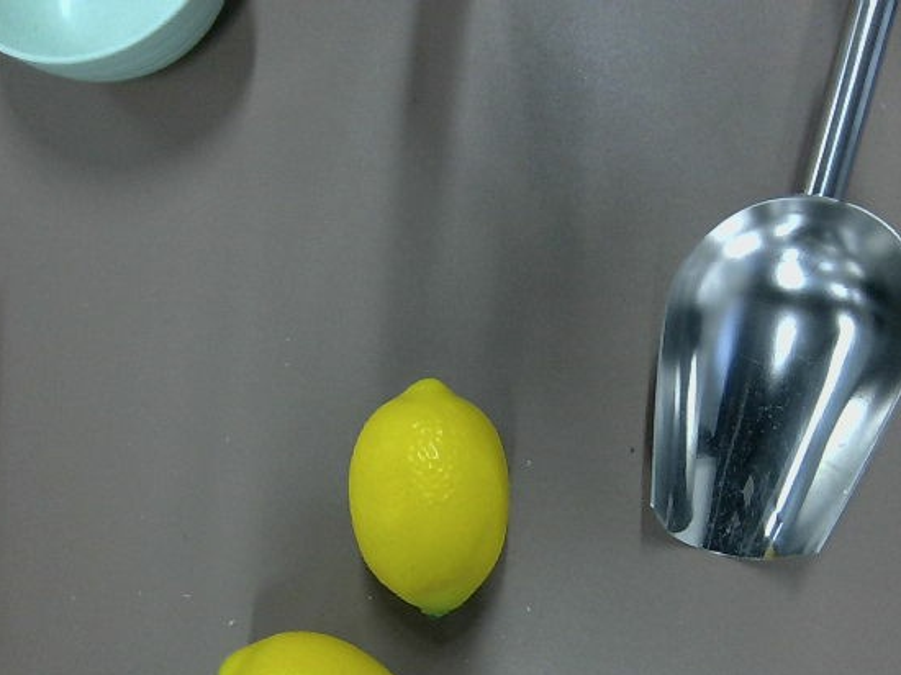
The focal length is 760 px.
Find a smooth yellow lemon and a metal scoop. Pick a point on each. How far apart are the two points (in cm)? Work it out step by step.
Smooth yellow lemon: pixel (428, 466), depth ≈ 28.0 cm
Metal scoop: pixel (795, 323), depth ≈ 30.6 cm
Offset in the image plane ≈ 15.7 cm
Depth offset = 30.6 - 28.0 = 2.6 cm
Total distance = √(offset in the image plane² + depth offset²) = √(15.7² + 2.6²) = 15.9 cm
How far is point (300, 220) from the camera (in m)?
0.361
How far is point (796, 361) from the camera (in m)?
0.306
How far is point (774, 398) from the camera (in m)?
0.308
